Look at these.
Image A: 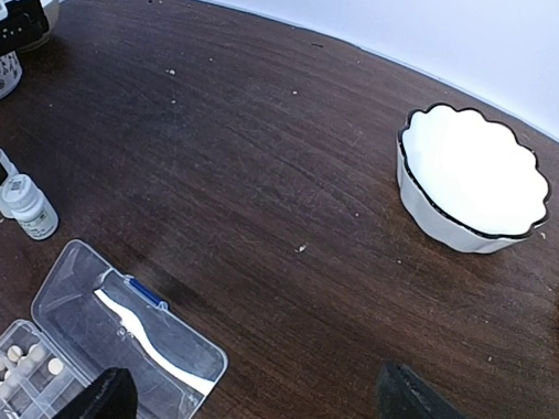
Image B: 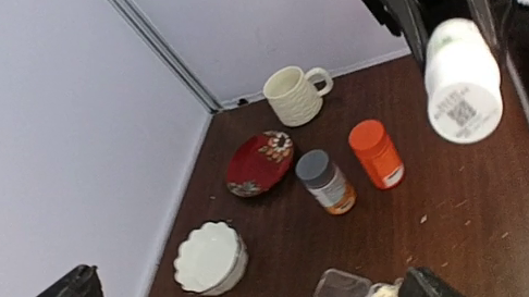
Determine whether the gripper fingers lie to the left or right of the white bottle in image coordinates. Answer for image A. right
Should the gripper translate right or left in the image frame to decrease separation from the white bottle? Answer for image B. right
